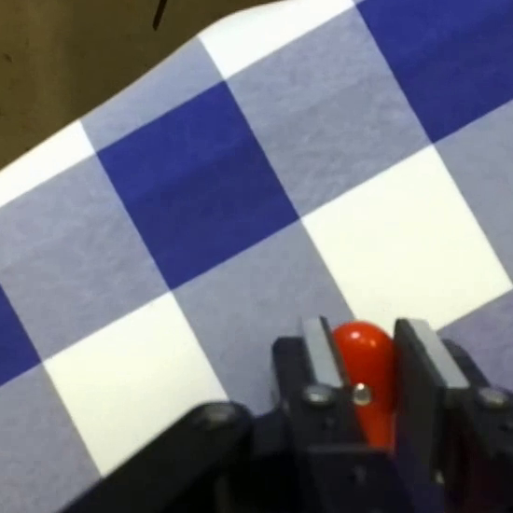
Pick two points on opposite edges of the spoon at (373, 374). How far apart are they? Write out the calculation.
Real span ≈ 3.1 cm
Edges: (357, 321), (394, 440)
Apparent span = √((394 − 357)² + (440 − 321)²) = 125 px
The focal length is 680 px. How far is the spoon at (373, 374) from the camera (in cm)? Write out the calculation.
Depth = focal length × real span ÷ apparent span = 680 × 3.1 ÷ 125 = 16.9 cm
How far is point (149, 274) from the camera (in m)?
0.192
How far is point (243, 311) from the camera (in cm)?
18.9
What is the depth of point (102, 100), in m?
0.979
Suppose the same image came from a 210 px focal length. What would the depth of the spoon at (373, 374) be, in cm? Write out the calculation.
Depth = focal length × real span ÷ apparent span = 210 × 3.1 ÷ 125 = 5.2 cm
